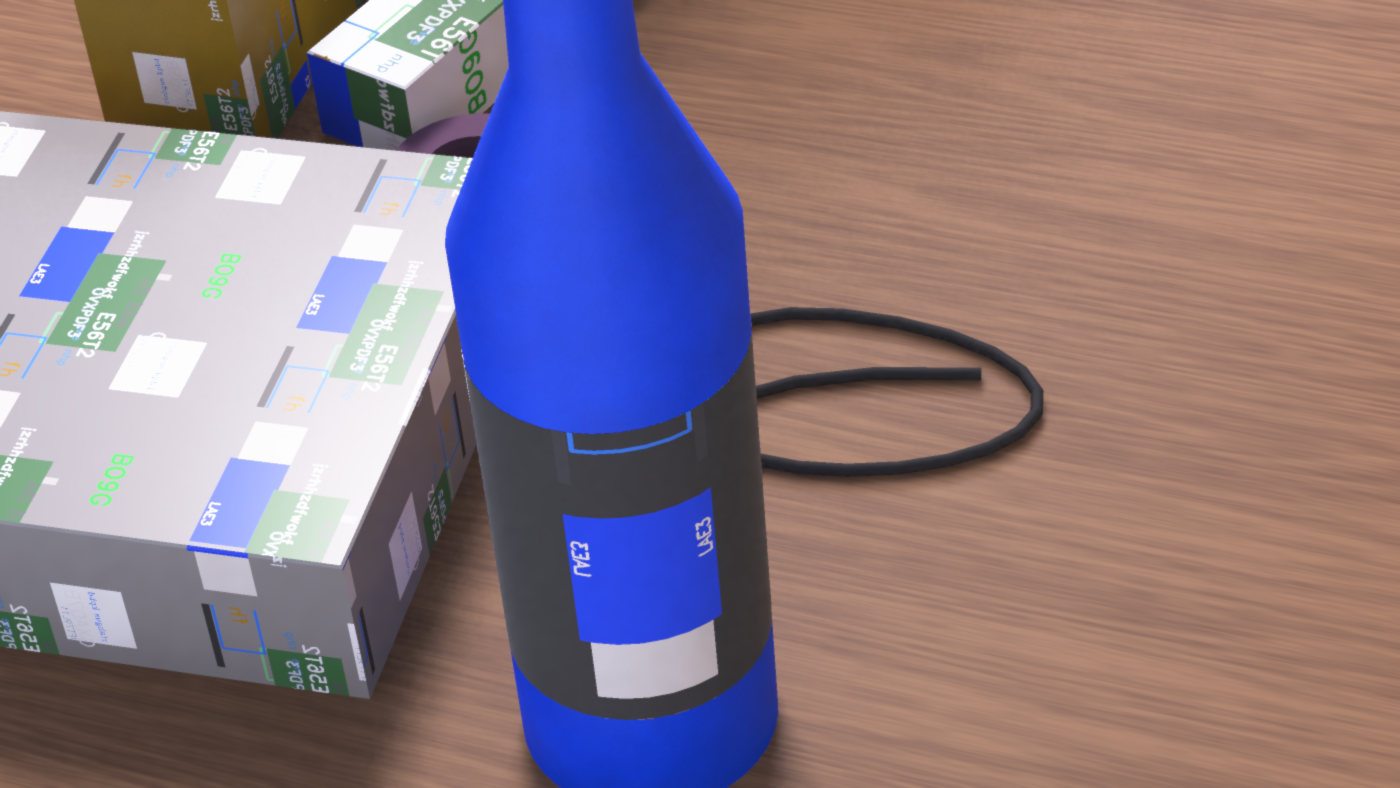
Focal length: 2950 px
From the camera, how far is the spot at pixel [1052, 647]?
Options: 20.3 inches | 59.4 inches | 101.7 inches | 34.7 inches
-> 34.7 inches
Is the spot at pixel [646, 218] less than 10 inches away from where the picture was taken?
Options: No | Yes
-> No
What is the direct line distance between the spot at pixel [33, 437] and the spot at pixel [641, 27]?
Options: 6.9 inches | 13.0 inches
-> 13.0 inches
Range to the spot at pixel [691, 726]?
Options: 19.5 inches | 32.5 inches | 54.0 inches | 89.8 inches
-> 32.5 inches
need distance the spot at pixel [646, 218] to the spot at pixel [1052, 647]
Options: 16.2 inches | 9.3 inches
-> 9.3 inches
Find the real distance, not the image one, between the spot at pixel [164, 339] and the spot at pixel [462, 408].
Options: 5.3 inches | 1.9 inches | 2.7 inches | 3.8 inches
-> 3.8 inches
which is nearer, the spot at pixel [641, 27] or the spot at pixel [462, 408]
Options: the spot at pixel [641, 27] | the spot at pixel [462, 408]
-> the spot at pixel [462, 408]
Tell me the distance from the viewpoint to the spot at pixel [164, 339].
Options: 23.6 inches | 36.3 inches
-> 36.3 inches
